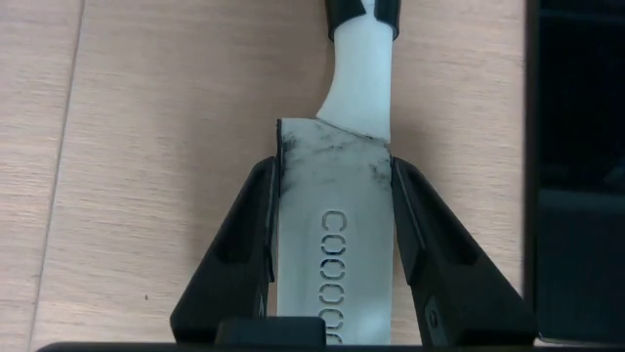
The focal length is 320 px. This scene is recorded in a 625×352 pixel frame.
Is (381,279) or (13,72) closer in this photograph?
(381,279)

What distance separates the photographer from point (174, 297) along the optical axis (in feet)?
0.455

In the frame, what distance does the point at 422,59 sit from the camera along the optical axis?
0.162 m

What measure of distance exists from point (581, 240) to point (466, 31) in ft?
0.386

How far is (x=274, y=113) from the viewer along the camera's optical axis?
0.505 ft

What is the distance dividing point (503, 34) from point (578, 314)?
0.464 ft

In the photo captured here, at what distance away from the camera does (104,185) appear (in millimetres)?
145

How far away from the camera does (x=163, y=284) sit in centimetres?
14.0

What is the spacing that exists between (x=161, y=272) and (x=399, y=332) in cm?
10.9

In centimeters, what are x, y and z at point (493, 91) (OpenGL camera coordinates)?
(9.3, 4.3, -16.1)

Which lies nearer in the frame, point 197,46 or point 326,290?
point 326,290

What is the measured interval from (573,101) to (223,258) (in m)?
0.183

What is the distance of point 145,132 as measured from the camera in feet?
0.493

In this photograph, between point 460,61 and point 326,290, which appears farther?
point 460,61

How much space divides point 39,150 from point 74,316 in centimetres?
7.8

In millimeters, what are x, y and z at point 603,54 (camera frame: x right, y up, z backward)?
(150, 63, -161)

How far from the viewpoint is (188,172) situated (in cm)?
14.8

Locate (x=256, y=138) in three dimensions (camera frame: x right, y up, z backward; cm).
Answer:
(-2.6, 1.8, -15.2)

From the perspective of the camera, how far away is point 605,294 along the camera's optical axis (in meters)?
0.147

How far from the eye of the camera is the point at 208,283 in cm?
7.4

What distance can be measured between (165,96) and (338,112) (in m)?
0.085
